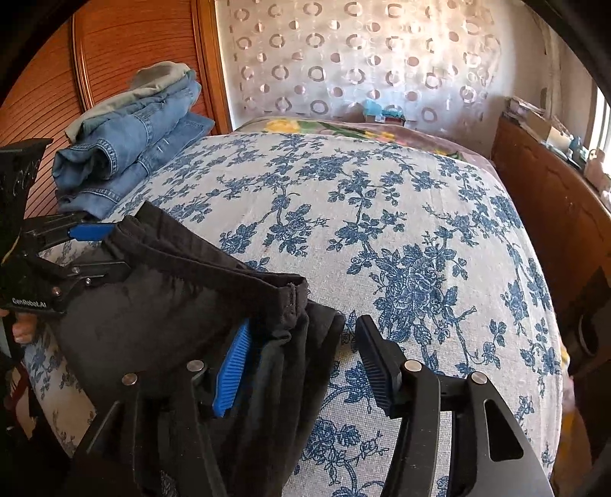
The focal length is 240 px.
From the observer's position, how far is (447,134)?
1.448m

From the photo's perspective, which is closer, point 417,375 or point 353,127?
point 417,375

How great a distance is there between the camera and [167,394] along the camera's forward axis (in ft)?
0.197

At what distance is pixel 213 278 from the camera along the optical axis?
0.497ft

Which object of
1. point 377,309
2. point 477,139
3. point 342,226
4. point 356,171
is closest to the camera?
point 377,309

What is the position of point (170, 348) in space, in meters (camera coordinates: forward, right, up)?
(0.124, -0.081, -0.052)

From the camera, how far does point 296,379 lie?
4.38 inches

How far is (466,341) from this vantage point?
0.118 meters

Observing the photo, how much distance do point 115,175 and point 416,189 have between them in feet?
1.247

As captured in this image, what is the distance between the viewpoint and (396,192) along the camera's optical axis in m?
0.226

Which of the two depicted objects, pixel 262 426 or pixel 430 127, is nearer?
pixel 262 426

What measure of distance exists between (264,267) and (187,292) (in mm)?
58

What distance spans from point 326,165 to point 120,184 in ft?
0.924

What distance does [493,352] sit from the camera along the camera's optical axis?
10.9cm

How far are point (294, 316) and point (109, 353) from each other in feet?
0.438

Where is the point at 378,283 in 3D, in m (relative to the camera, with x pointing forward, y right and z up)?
(0.153, 0.049, -0.013)

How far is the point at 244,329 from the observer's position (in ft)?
0.342

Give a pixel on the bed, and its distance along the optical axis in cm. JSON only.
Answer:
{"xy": [381, 213], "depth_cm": 20.4}
